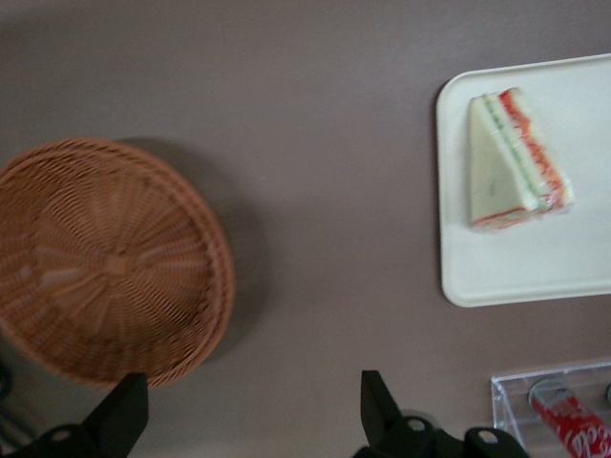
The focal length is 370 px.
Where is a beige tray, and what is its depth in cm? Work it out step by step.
Location: (535, 272)
Endpoints: (522, 65), (530, 300)
Apparent size = √((530 − 522)² + (300 − 65)²) = 235 px
True size ≈ 27.1 cm
Depth = focal length × true size / apparent size = 370 × 27.1 / 235 = 42.7 cm
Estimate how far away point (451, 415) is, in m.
0.49
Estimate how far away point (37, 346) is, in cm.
43.0
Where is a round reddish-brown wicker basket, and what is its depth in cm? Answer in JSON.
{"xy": [106, 262], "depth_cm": 45.2}
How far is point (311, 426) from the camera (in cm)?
50.3
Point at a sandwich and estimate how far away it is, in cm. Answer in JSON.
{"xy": [516, 162], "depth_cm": 34.8}
